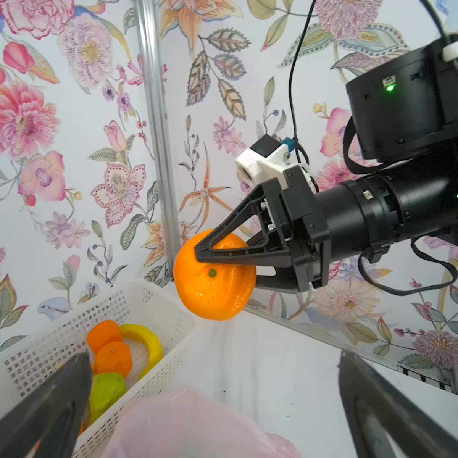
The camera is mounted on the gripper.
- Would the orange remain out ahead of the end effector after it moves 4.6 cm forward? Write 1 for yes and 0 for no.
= 1
